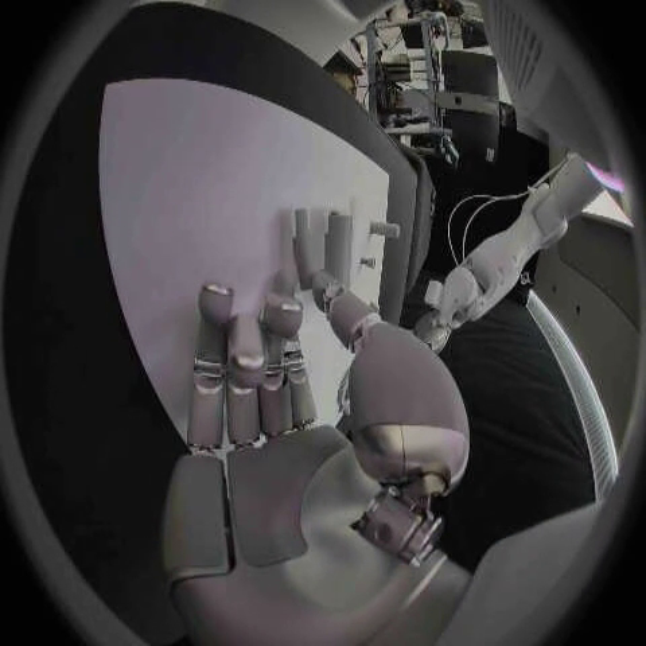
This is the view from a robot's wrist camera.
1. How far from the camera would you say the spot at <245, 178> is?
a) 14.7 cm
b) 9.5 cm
b) 9.5 cm
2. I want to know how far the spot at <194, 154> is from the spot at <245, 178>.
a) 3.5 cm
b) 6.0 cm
a) 3.5 cm
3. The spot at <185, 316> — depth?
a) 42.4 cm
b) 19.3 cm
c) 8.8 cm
c) 8.8 cm
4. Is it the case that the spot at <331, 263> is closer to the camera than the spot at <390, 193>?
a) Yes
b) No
a) Yes
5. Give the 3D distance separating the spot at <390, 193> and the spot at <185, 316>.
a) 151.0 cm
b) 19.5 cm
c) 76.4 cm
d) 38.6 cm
d) 38.6 cm
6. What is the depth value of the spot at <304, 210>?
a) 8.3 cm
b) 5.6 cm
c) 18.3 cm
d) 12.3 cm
d) 12.3 cm
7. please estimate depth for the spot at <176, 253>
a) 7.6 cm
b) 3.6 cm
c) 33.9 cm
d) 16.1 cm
a) 7.6 cm
